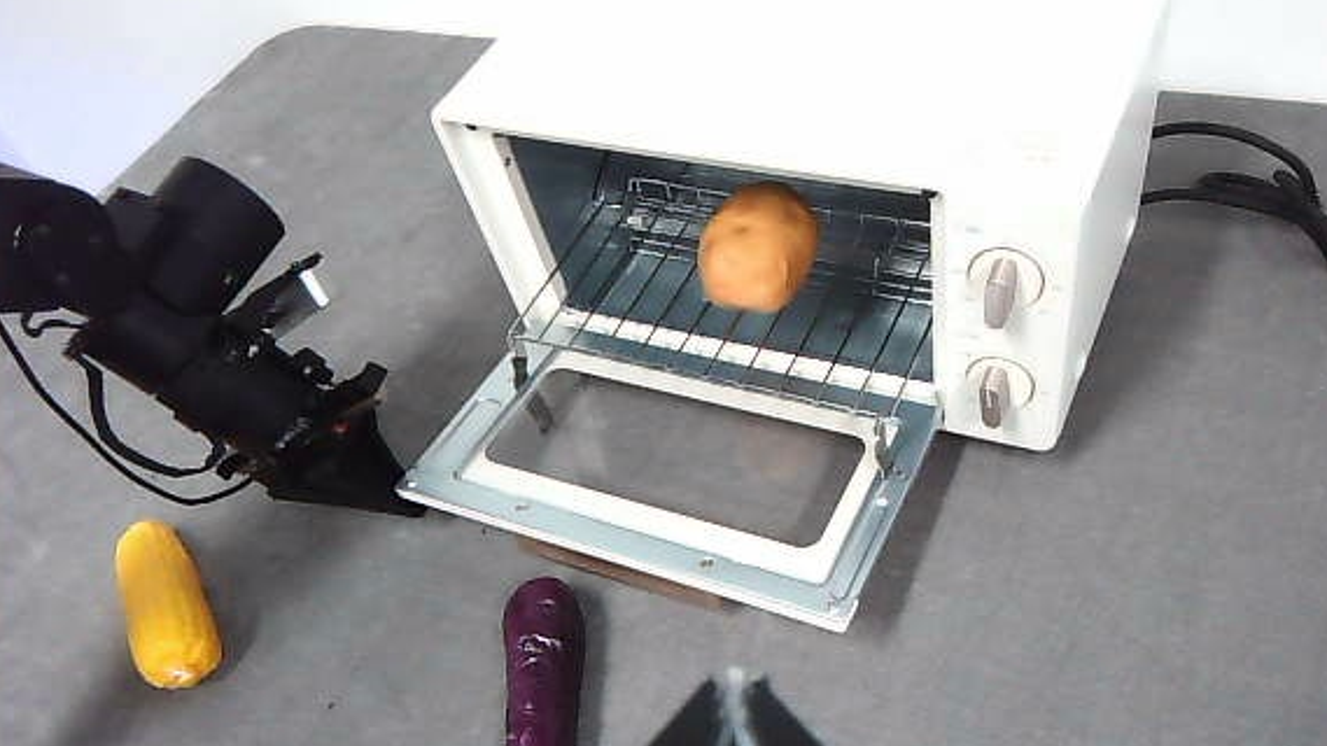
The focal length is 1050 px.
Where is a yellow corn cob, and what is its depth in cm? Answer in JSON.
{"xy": [171, 621], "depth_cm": 61.3}
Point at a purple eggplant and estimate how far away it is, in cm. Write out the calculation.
Position in the image: (544, 618)
Edges: (508, 724), (575, 725)
Size in pixels = sqrt((575 - 508)^2 + (725 - 724)^2) = 67 px
Actual size ≈ 3.5 cm
Distance from the camera = focal length * actual size / size in pixels = 1050 * 3.5 / 67 = 54.9 cm
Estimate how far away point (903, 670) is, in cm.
56.9
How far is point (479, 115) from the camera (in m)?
0.577
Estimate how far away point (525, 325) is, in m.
0.717
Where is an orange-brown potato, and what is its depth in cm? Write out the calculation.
Position in the image: (756, 252)
Edges: (700, 247), (815, 247)
Size in pixels = 815 - 700 = 115 px
Actual size ≈ 6.5 cm
Distance from the camera = focal length * actual size / size in pixels = 1050 * 6.5 / 115 = 59.3 cm
